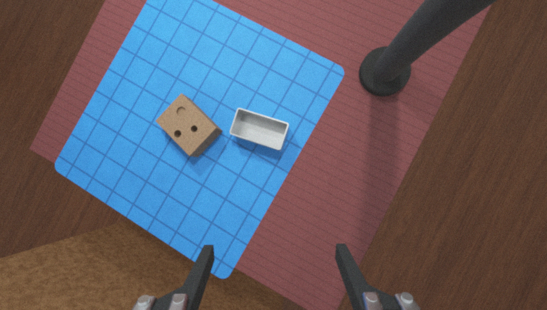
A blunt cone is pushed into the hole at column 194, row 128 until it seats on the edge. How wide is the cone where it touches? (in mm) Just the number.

13

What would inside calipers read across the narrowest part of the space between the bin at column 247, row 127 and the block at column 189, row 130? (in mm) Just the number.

26

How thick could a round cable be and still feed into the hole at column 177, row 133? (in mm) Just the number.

14

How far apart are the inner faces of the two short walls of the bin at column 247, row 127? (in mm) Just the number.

96

